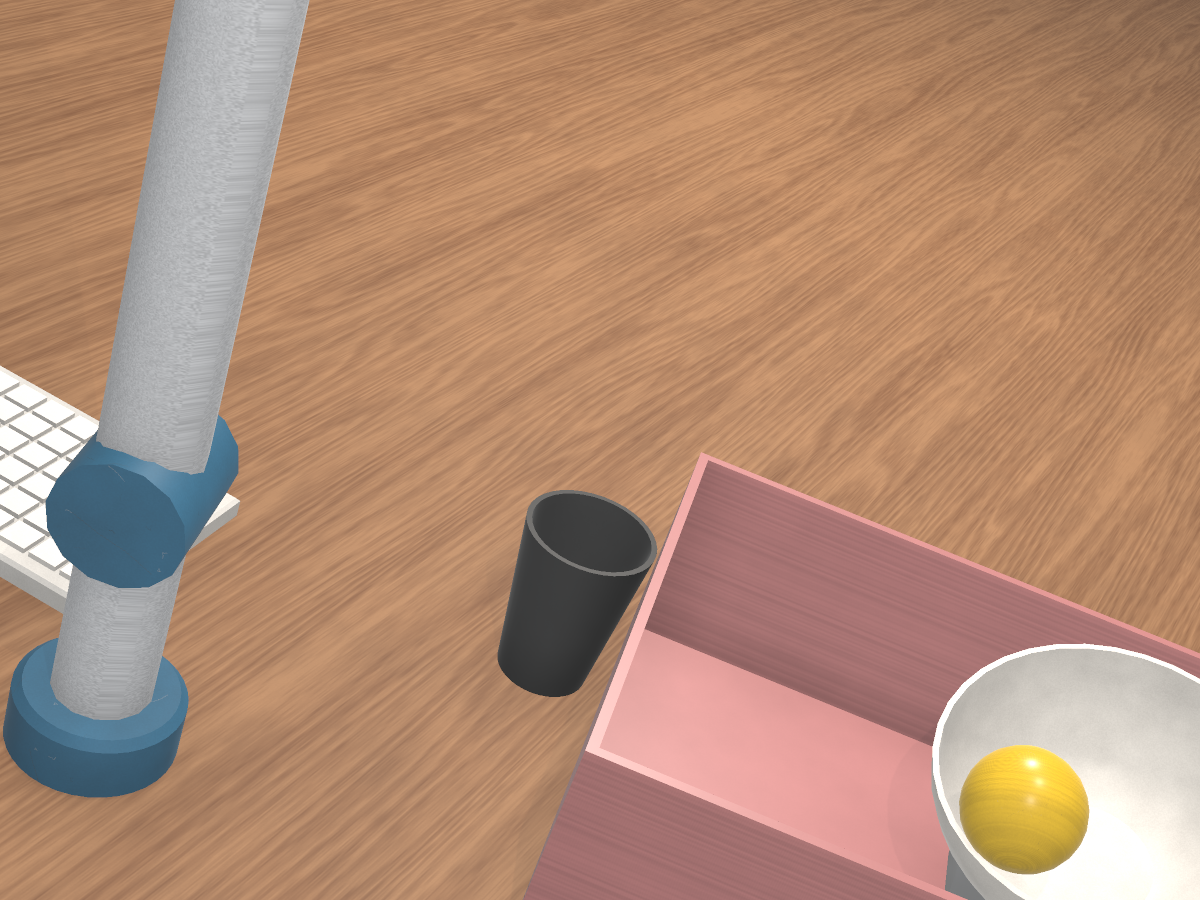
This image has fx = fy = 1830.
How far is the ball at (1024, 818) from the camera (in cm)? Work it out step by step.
Physical span ≈ 5.6 cm
Endpoints: (1024, 745), (1024, 874)
Span in pixels = 874 - 745 = 129 px
Depth = focal length × physical span / span in pixels = 1830 × 5.6 / 129 = 79.4 cm
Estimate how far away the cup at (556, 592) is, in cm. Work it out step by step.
Physical span ≈ 10.7 cm
Endpoints: (508, 677), (610, 500)
Span in pixels = √((610 - 508)² + (677 - 500)²) = 204 px
Depth = focal length × physical span / span in pixels = 1830 × 10.7 / 204 = 96.0 cm
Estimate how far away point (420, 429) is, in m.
1.125
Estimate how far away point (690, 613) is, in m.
1.011
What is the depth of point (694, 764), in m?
0.941
